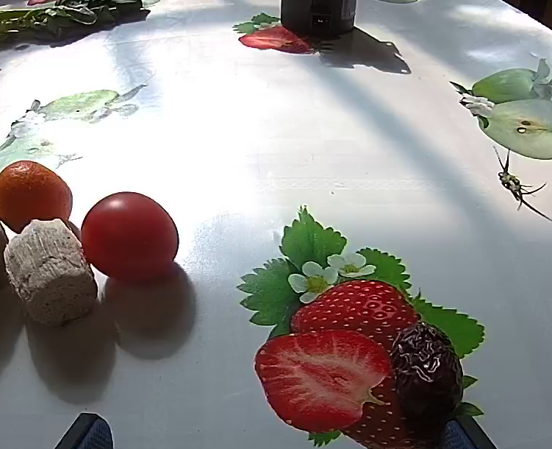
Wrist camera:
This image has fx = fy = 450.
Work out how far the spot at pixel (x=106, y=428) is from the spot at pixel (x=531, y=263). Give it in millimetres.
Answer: approximately 162 mm
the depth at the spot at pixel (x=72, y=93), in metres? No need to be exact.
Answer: approximately 0.26 m
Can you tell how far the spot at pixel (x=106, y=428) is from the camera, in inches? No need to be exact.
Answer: approximately 4 in
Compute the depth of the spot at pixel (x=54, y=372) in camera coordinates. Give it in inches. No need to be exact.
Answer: approximately 5 in
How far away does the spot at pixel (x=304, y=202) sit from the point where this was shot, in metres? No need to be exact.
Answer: approximately 0.18 m
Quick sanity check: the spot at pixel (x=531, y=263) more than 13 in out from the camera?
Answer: no
